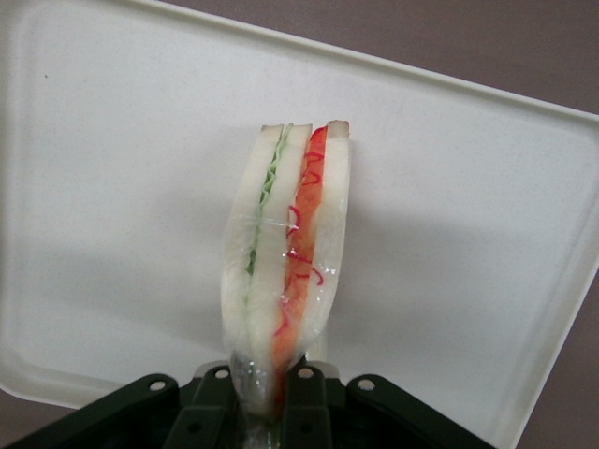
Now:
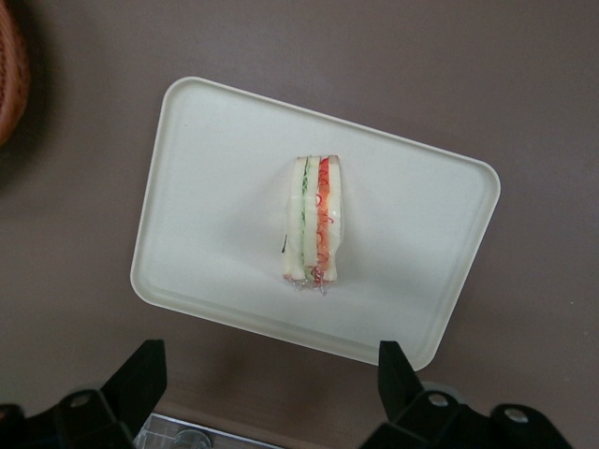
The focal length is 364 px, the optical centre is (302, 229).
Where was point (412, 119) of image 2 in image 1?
[473, 44]
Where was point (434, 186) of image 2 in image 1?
[513, 170]
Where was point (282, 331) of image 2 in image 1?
hidden
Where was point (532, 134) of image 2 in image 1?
out of view
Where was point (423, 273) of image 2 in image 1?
[490, 321]
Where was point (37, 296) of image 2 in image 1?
out of view
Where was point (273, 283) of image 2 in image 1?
hidden
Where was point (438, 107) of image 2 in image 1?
[524, 16]
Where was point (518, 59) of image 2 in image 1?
out of view
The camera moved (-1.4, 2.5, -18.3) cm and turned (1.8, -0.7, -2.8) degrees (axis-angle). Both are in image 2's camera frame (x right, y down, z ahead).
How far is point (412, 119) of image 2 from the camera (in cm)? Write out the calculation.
Same point in image 1: (473, 44)
Lens distortion: small
Without the rotation = (473, 44) rotated by (-1.8, 0.7, 2.8) degrees = (484, 66)
Shift in x = 484 - 412 = 72 px
Pixels from centre = 484 - 302 = 182 px
Depth = (focal length * move right - pixels from centre * move ahead) / shift = (364 * (-1.4) - 182 * (-18.3)) / 72 = (-509.6 - (-3330.6)) / 72 = 2821 / 72 = 39.2 cm
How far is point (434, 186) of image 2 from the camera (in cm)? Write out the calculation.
Same point in image 1: (513, 170)
Lens distortion: small
Without the rotation = (513, 170) rotated by (-1.8, 0.7, 2.8) degrees = (520, 192)
Shift in x = 520 - 434 = 86 px
Pixels from centre = 520 - 302 = 218 px
Depth = (focal length * move right - pixels from centre * move ahead) / shift = (364 * (-1.4) - 218 * (-18.3)) / 86 = (-509.6 - (-3989.4)) / 86 = 3479.8 / 86 = 40.5 cm
